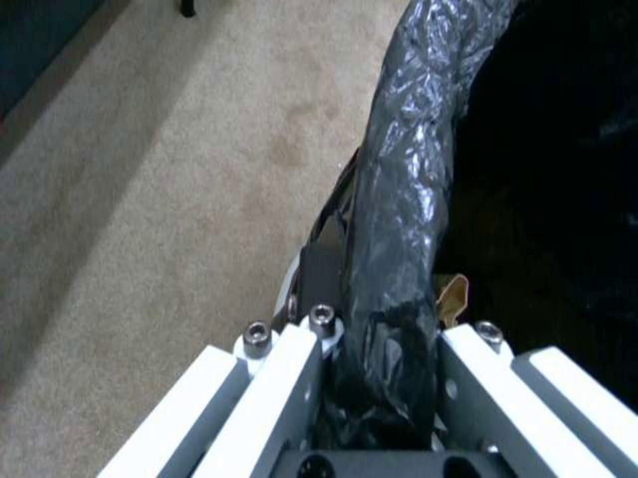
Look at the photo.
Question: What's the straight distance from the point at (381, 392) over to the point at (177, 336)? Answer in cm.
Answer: Approx. 42.8 centimeters

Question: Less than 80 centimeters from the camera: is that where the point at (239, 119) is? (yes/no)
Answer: Yes

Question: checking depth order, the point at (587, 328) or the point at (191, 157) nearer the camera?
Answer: The point at (587, 328)

